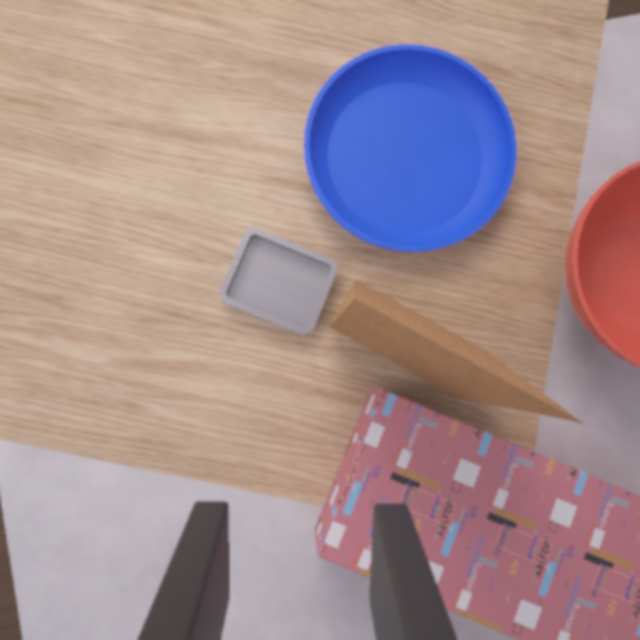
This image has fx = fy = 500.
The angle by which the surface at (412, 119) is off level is 0 degrees.
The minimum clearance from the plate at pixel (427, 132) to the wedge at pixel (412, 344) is 3cm.
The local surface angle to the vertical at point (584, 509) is 90 degrees.
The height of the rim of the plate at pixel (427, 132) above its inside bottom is 2cm.
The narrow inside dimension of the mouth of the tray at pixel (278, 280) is 5cm.
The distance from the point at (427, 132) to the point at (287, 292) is 16cm.
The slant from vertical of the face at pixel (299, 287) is 90 degrees.
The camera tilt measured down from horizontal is 84 degrees.
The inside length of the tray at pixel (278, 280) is 6cm.
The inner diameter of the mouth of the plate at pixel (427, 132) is 15cm.
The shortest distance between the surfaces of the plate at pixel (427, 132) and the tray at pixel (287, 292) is 2cm.
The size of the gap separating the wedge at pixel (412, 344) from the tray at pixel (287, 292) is 1cm.
